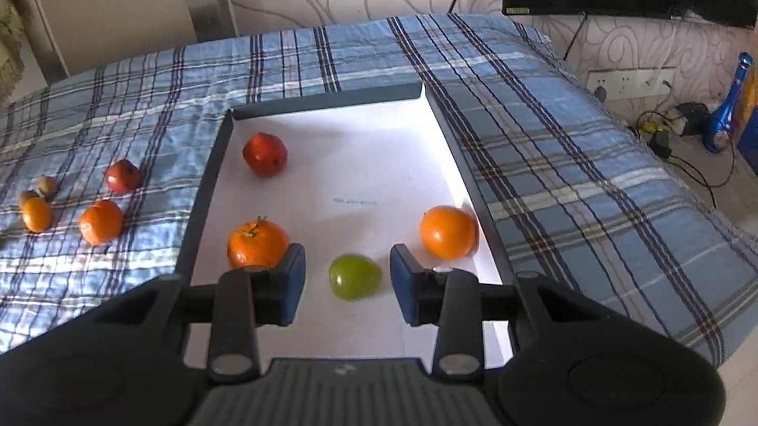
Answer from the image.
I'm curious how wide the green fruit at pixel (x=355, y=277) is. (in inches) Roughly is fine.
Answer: About 1in
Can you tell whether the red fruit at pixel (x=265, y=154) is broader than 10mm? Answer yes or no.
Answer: Yes
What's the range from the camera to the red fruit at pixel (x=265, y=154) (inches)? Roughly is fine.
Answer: About 12in
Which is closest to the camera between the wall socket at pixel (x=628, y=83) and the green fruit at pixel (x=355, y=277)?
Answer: The green fruit
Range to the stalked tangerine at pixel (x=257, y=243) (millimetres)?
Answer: About 214mm
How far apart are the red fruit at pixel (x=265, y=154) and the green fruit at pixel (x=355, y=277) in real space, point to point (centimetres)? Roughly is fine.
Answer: About 13cm
